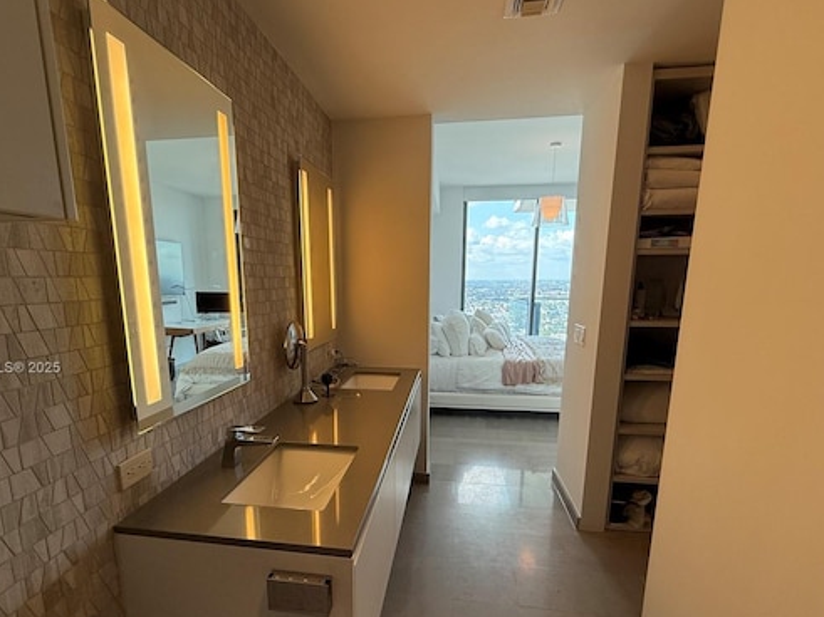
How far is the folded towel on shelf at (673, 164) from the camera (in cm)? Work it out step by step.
Opposite edges: (645, 162), (701, 164)
Actual size ≈ 29.6 cm
Size in pixels = √((701 − 645)² + (164 − 162)²) = 56 px
Focal length ≈ 460 px
Depth = focal length × actual size ÷ size in pixels = 460 × 29.6 ÷ 56 = 243.1 cm
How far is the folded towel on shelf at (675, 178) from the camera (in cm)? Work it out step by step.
Opposite edges: (645, 178), (699, 178)
Actual size ≈ 28.7 cm
Size in pixels = 699 − 645 = 54 px
Depth = focal length × actual size ÷ size in pixels = 460 × 28.7 ÷ 54 = 244.5 cm
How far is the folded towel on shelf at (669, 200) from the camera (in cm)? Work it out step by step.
Opposite edges: (642, 200), (696, 200)
Actual size ≈ 28.4 cm
Size in pixels = 696 − 642 = 54 px
Depth = focal length × actual size ÷ size in pixels = 460 × 28.4 ÷ 54 = 241.9 cm
